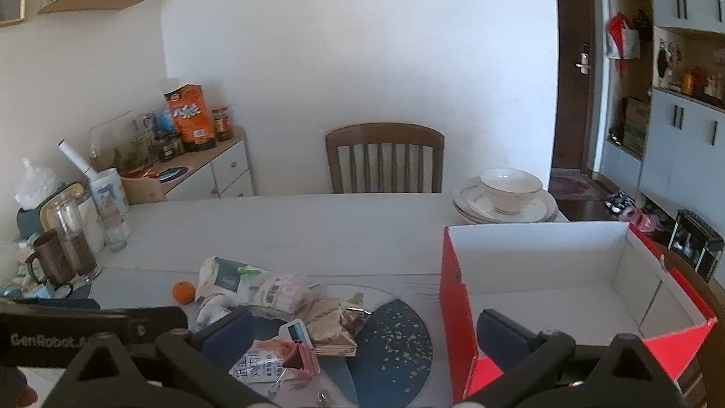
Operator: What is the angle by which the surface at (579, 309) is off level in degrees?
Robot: 1
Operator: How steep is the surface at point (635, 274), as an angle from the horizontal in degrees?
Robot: 88
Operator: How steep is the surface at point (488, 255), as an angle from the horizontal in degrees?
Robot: 88
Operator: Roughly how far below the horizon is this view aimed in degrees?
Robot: 24
